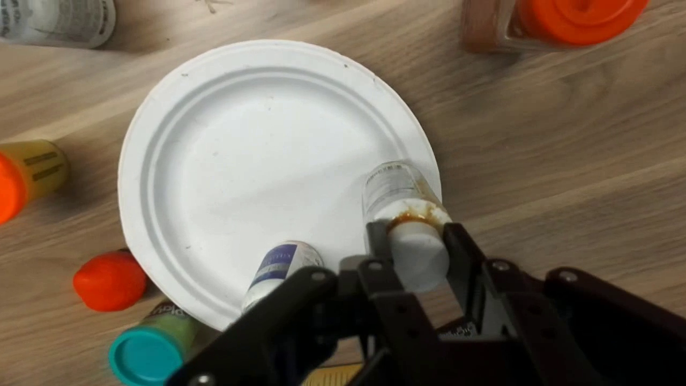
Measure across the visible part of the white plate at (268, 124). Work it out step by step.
Actual size ≈ 20.7 cm
Opposite edges: (132, 250), (386, 84)
Size in the image = √((386 − 132)² + (250 − 84)²) = 303 px
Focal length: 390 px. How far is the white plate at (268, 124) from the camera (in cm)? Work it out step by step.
Depth = focal length × actual size / size in the image = 390 × 20.7 / 303 = 26.6 cm
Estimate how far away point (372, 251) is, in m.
0.14
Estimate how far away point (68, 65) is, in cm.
26.1
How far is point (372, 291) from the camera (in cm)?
11.0
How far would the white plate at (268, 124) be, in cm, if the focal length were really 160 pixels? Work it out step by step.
Depth = focal length × actual size / size in the image = 160 × 20.7 / 303 = 10.9 cm
